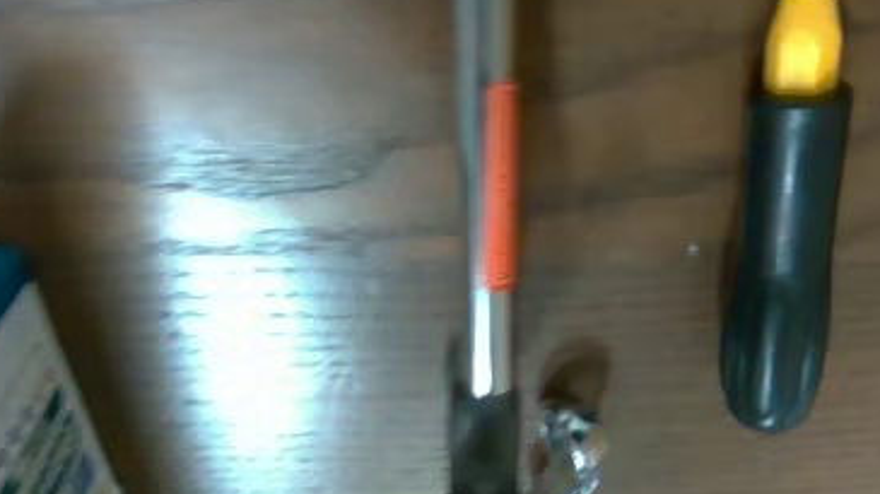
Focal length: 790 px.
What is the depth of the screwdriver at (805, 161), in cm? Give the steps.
True size ≈ 1.7 cm
Edge pixels: (749, 155), (842, 165)
Apparent size = √((842 − 749)² + (165 − 155)²) = 94 px
Depth = focal length × true size / apparent size = 790 × 1.7 / 94 = 14.3 cm
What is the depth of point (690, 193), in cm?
15.9
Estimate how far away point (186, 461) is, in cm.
19.2
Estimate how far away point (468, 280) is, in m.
0.134
